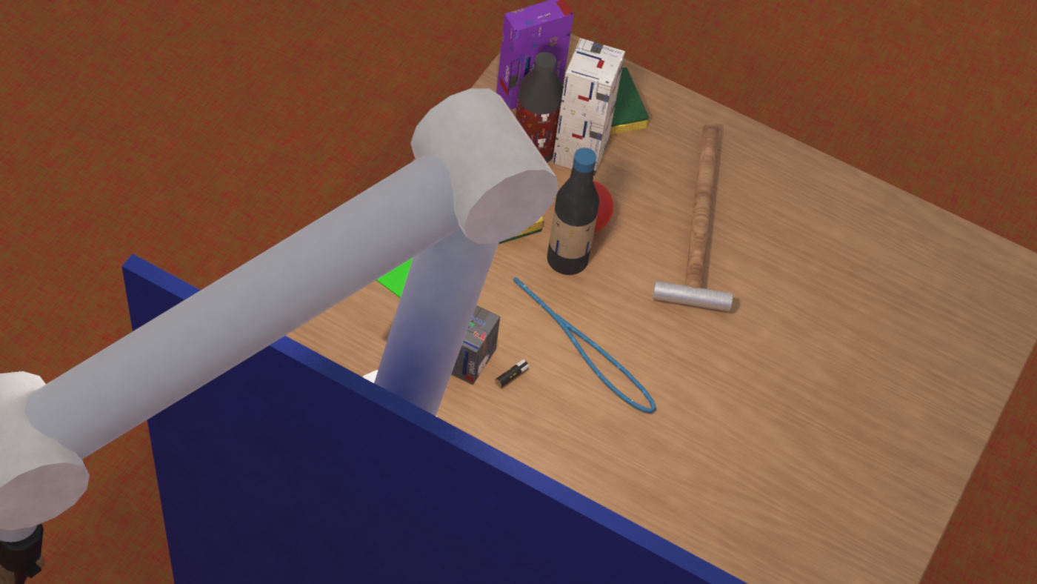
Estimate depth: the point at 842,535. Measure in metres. 2.41 meters
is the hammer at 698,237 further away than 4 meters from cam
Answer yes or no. no
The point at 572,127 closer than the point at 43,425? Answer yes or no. no
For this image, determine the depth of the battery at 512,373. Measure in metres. 2.50 meters
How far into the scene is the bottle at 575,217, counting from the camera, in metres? 2.51 meters
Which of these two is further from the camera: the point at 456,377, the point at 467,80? the point at 467,80
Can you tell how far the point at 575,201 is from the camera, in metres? 2.49 meters
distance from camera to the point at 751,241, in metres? 2.68 meters
